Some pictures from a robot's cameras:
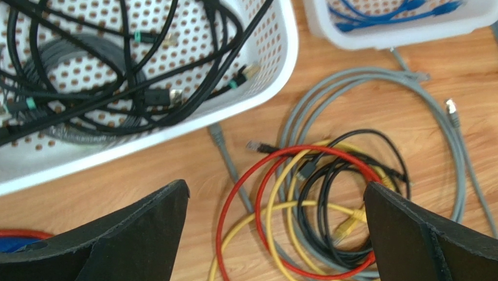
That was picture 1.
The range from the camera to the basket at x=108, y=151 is 277 mm.
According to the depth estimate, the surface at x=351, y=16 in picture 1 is 419 mm from the camera.
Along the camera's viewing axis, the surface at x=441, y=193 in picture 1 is 427 mm out.
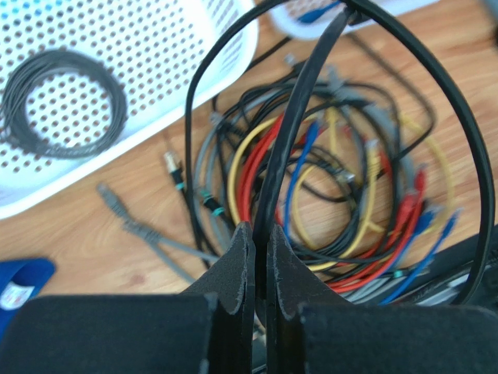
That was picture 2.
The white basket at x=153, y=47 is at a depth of 400 mm.
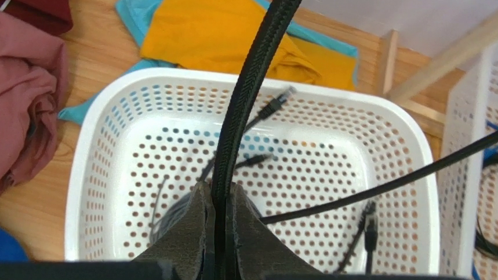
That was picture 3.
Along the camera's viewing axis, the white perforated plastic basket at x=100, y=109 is 328 mm out.
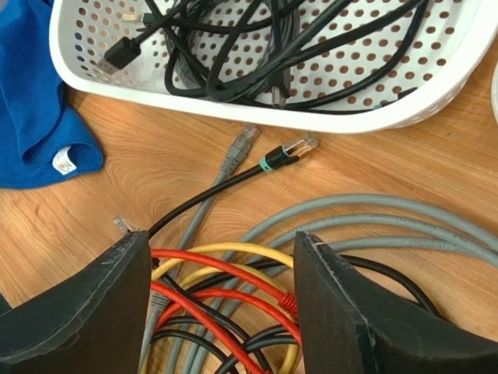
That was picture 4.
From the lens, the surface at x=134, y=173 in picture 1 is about 359 mm away.
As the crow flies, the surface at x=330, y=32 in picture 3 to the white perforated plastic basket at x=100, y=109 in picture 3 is 389 mm.
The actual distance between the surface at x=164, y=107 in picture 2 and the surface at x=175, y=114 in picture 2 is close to 85 mm.
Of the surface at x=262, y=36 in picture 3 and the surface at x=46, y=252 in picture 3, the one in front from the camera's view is the surface at x=262, y=36 in picture 3.
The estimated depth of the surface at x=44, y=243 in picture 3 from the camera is 374 mm.
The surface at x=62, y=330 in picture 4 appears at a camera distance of 78 mm.
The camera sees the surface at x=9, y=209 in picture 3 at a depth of 374 mm.
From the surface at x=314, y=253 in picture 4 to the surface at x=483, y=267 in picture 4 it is 217 mm.
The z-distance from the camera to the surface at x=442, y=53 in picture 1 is 464 mm.
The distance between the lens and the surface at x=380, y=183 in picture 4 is 346 mm.
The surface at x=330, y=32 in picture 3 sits 586 mm from the camera.
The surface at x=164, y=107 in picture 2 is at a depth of 402 mm.
